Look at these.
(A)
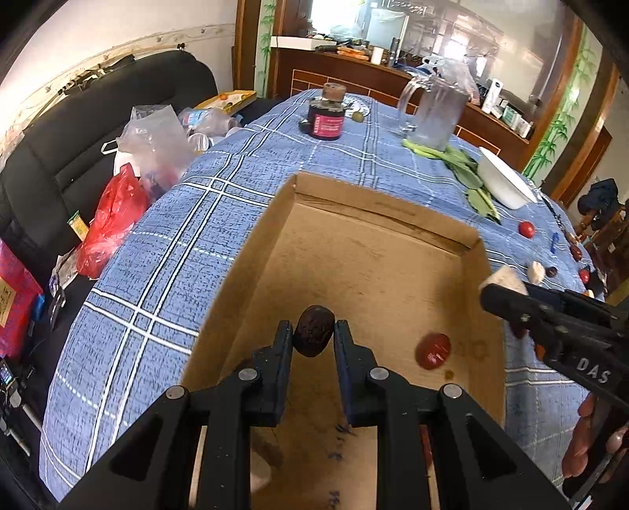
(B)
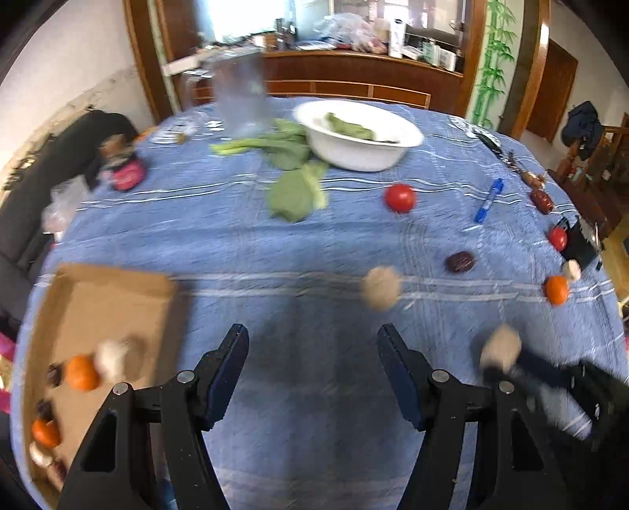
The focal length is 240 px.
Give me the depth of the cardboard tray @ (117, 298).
Depth: 17.9 cm.

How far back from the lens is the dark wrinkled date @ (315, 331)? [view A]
11.4 cm.

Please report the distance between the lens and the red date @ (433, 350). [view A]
The camera is 15.1 cm from the red date @ (433, 350).

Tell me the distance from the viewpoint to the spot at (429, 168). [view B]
Looks like 27.3 cm.

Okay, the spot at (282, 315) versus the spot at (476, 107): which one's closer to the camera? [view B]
The spot at (282, 315) is nearer the lens.

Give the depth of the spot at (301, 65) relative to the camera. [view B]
Looks like 60.5 cm.

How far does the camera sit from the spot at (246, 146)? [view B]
About 29.7 cm from the camera.

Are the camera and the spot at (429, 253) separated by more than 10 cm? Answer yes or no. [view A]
Yes

